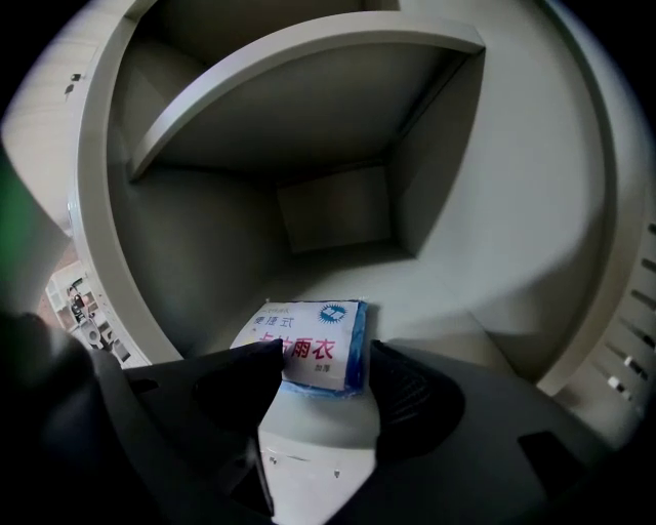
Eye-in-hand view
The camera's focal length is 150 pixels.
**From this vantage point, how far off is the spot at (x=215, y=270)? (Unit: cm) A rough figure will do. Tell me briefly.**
Somewhere near 19 centimeters.

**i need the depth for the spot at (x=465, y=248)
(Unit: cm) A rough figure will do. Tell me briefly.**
11 centimeters from the camera.

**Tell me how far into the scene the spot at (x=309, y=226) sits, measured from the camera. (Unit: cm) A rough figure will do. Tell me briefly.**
43 centimeters from the camera.

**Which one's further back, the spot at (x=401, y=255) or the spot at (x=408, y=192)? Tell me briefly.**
Probably the spot at (x=401, y=255).

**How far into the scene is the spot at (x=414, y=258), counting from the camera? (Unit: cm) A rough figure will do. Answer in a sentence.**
I'd say 25 centimeters.

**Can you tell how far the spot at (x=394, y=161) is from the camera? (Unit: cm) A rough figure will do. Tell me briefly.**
About 26 centimeters.

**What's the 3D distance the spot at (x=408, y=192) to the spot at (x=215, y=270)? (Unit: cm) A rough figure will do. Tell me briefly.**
Straight line: 32 centimeters.

